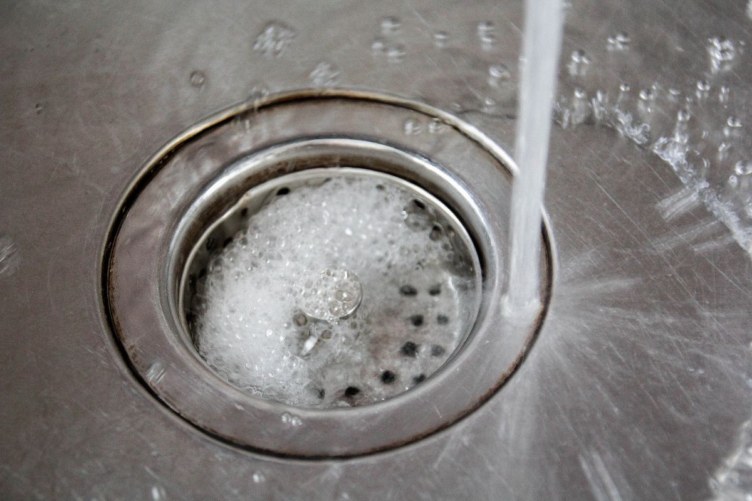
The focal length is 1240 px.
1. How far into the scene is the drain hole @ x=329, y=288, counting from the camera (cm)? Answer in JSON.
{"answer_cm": 32.9}
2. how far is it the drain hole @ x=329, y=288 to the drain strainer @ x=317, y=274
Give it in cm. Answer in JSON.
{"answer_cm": 0.6}
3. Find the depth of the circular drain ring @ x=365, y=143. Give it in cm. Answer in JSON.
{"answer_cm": 32.6}
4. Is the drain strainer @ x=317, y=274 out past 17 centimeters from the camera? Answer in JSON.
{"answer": true}
